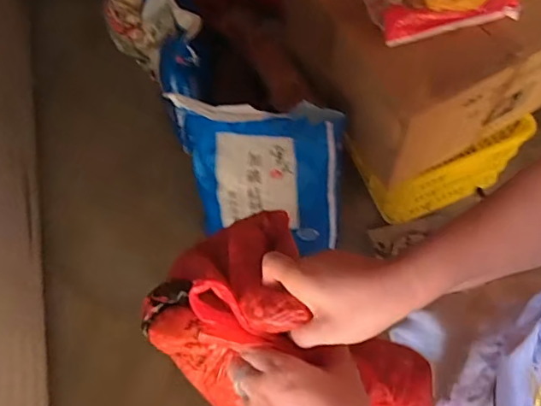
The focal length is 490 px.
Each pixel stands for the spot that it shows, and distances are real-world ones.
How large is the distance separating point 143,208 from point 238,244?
143.1cm

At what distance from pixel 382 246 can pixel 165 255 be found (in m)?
0.686

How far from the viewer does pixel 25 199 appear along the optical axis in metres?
1.489

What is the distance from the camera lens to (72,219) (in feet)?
5.191

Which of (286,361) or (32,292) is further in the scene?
(32,292)

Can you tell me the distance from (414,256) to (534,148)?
1.547 meters

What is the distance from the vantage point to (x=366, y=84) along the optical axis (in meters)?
0.971

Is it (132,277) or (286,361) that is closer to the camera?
(286,361)

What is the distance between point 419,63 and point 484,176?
2.020 ft

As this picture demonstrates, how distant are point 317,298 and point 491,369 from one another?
0.217 metres

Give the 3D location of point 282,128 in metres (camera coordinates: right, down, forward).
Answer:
(0.030, -0.175, 1.129)

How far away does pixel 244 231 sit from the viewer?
535mm

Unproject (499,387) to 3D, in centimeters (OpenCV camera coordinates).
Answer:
(19.4, 15.4, 41.6)

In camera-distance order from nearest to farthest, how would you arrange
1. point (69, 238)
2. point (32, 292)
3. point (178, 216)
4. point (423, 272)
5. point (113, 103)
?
point (423, 272), point (32, 292), point (69, 238), point (178, 216), point (113, 103)

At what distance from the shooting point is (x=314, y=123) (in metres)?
1.108

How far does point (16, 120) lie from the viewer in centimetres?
159.0

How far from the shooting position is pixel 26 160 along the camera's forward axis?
1570mm

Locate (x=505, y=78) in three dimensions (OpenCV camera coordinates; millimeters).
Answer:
(485, -256, 939)

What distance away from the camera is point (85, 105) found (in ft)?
7.065

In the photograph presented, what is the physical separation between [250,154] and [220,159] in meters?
0.076

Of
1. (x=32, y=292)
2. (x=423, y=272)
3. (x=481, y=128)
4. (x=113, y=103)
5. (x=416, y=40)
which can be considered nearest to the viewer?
(x=423, y=272)

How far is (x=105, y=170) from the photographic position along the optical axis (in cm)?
191.0

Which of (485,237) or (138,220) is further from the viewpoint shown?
(138,220)
